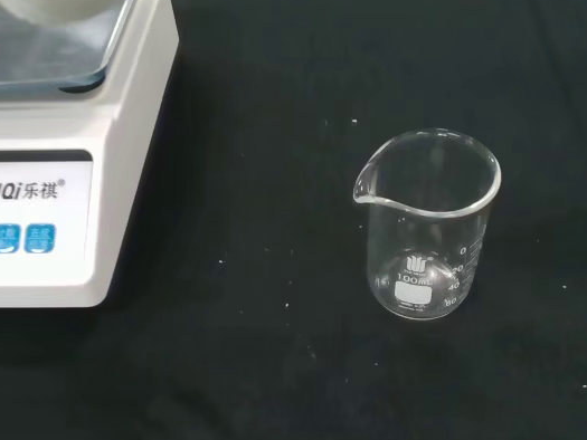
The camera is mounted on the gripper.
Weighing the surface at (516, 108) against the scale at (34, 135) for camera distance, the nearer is the scale at (34, 135).
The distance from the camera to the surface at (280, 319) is 33 cm.
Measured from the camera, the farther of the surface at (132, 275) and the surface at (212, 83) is the surface at (212, 83).
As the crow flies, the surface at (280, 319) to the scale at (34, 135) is 15 cm.
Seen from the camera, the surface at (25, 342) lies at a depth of 32 cm.
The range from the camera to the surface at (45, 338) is 32 cm.
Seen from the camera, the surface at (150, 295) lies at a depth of 34 cm.
